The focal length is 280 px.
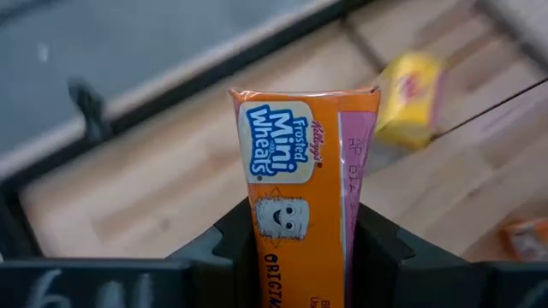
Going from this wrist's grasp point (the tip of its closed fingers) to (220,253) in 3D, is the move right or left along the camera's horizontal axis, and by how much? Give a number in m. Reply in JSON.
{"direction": "left", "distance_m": 0.022}

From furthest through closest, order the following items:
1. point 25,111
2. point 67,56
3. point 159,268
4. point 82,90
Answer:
point 67,56 → point 25,111 → point 82,90 → point 159,268

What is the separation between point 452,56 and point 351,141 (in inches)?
15.83

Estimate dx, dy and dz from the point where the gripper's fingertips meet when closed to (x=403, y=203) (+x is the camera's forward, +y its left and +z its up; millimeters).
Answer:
(209, -137, -35)

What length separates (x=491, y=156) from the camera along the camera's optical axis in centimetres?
34.1

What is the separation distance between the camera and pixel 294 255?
2.89 inches

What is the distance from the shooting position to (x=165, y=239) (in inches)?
11.49

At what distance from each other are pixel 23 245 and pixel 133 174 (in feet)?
0.39

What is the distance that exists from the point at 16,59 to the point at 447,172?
554 mm

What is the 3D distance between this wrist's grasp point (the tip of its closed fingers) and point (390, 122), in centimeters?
13.3

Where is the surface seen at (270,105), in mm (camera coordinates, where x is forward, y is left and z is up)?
(73, 1, 13)

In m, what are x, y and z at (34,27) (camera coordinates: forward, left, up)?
(0.362, 0.318, 0.170)

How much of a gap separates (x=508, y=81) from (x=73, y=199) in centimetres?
56.1

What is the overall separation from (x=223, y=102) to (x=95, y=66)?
173 mm

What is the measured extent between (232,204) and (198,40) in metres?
0.22

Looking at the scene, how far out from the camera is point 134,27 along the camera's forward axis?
1.208ft

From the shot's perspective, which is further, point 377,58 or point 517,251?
point 377,58

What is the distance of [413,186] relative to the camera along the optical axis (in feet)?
1.06

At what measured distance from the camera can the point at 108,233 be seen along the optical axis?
11.42 inches

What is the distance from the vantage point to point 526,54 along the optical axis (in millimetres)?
387

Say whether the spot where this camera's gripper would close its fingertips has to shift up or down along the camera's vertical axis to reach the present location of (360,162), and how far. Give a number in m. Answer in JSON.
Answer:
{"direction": "up", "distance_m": 0.018}

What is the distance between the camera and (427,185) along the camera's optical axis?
0.33 metres

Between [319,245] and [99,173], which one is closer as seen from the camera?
[319,245]

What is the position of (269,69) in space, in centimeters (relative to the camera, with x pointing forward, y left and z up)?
(35.5, 0.8, 11.1)

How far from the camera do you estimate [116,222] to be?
0.962 feet

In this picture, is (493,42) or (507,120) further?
(493,42)

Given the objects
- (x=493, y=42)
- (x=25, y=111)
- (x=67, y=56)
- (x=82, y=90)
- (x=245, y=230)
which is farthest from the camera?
(x=493, y=42)
